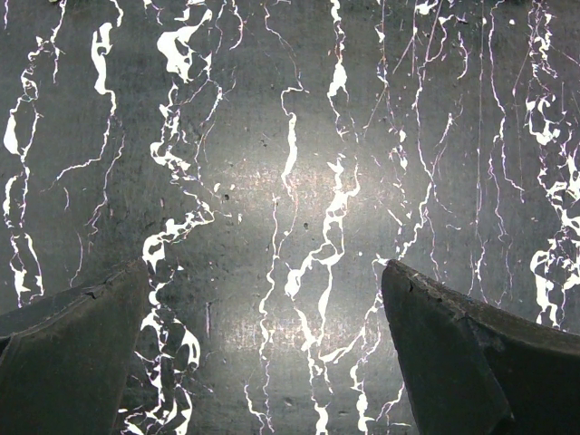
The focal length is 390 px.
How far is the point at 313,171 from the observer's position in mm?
305

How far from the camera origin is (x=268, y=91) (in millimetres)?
300

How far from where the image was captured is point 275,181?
0.299 metres

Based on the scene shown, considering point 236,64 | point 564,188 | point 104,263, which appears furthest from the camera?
point 564,188

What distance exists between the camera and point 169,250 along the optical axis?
281 millimetres

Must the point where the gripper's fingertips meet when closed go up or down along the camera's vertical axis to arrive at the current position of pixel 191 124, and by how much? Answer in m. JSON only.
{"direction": "up", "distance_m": 0.088}

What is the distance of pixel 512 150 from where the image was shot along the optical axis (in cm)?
34.3

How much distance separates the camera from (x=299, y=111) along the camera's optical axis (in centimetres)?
30.4

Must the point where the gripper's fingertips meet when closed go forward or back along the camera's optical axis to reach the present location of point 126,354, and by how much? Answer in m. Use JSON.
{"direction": "back", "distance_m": 0.025}

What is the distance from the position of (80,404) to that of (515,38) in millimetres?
407

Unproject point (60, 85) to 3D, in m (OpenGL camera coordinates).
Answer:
(-0.163, 0.094, -0.269)

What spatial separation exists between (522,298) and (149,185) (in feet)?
1.049

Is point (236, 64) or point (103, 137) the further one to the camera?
point (236, 64)

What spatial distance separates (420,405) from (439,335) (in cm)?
2.7

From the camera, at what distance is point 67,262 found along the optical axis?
0.266m

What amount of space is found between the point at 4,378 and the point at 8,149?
9.99 inches

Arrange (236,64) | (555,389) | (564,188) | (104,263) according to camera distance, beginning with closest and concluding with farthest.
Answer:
(555,389) → (104,263) → (236,64) → (564,188)

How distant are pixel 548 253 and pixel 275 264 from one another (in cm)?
24.1

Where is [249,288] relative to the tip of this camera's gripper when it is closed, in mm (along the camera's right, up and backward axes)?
(-20, -34, -143)

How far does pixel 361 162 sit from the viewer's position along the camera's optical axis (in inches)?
12.35

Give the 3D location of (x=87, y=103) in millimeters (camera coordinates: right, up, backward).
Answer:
(-145, 81, -272)

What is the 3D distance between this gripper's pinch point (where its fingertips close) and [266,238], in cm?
14.7

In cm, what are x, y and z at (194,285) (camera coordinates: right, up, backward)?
(-7.0, -5.0, -28.4)

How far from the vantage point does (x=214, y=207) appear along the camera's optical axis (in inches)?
11.36

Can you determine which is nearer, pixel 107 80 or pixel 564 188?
pixel 107 80

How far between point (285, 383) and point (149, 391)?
0.330 ft
